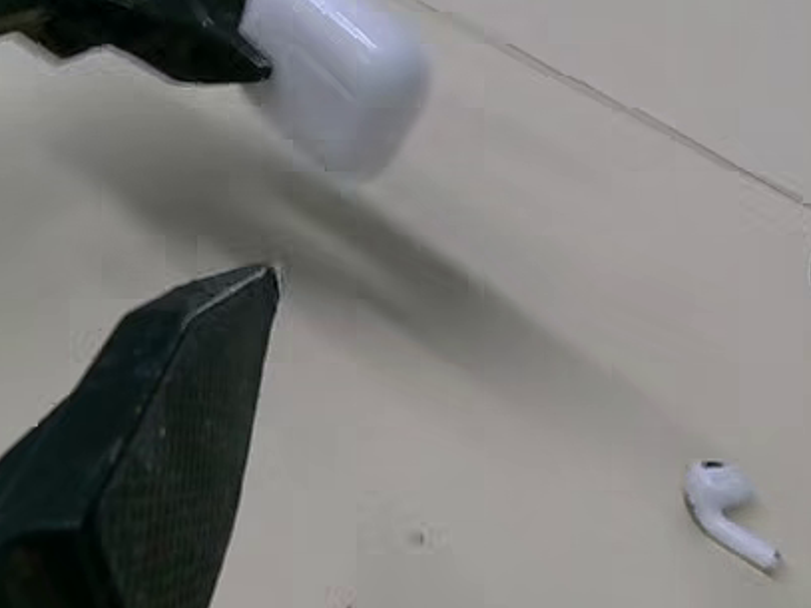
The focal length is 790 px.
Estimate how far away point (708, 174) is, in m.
0.314
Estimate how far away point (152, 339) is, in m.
0.073
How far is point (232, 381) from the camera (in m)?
0.083
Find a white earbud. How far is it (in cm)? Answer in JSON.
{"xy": [716, 487], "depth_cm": 20.6}
